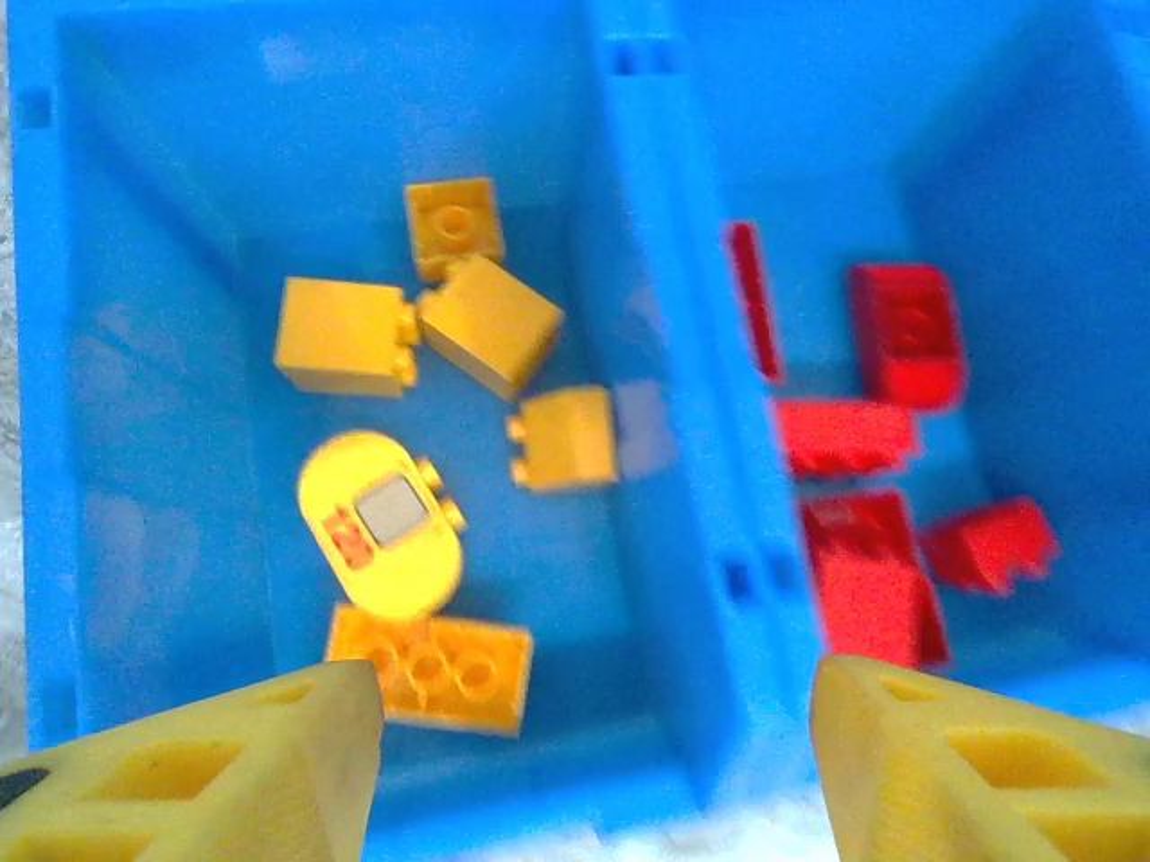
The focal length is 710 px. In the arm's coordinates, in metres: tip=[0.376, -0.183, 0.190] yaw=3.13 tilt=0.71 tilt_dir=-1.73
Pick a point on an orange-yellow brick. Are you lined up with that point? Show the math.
Orange-yellow brick: pixel (453, 674)
Going straight down, the gripper lands at: (537, 646)
Error right in the image ≈ -0.028 m
Error up in the image ≈ -0.007 m
Image right, in the arm's axes = (cos(yaw), sin(yaw)) = (cos(3.13), sin(3.13)) = (-1.000, 0.012)
Image up, in the arm's axes = (-sin(yaw), cos(yaw)) = (-0.012, -1.000)
Move = error right × image right + error up × image up = -0.028 × (-1.000, 0.012) + (-0.007) × (-0.012, -1.000) = (0.028, 0.007) m
Goal = tip + move = (0.376, -0.183) + (0.028, 0.007) = (0.404, -0.176) m
Distance to move = √(0.028² + 0.007²) = 0.029 m
Lined up (within 0.02 m)? 0.029 ≥ 0.02, so no
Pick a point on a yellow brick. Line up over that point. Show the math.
Yellow brick: pixel (349, 333)
Going straight down, the gripper lands at: (537, 646)
Error right in the image ≈ -0.067 m
Error up in the image ≈ 0.103 m
Image right, in the arm's axes = (cos(yaw), sin(yaw)) = (cos(3.13), sin(3.13)) = (-1.000, 0.012)
Image up, in the arm's axes = (-sin(yaw), cos(yaw)) = (-0.012, -1.000)
Move = error right × image right + error up × image up = -0.067 × (-1.000, 0.012) + 0.103 × (-0.012, -1.000) = (0.066, -0.104) m
Goal = tip + move = (0.376, -0.183) + (0.066, -0.104) = (0.442, -0.287) m
Distance to move = √(0.066² + (-0.104)²) = 0.123 m
Lined up before the move (within 0.02 m)? 0.123 ≥ 0.02, so no
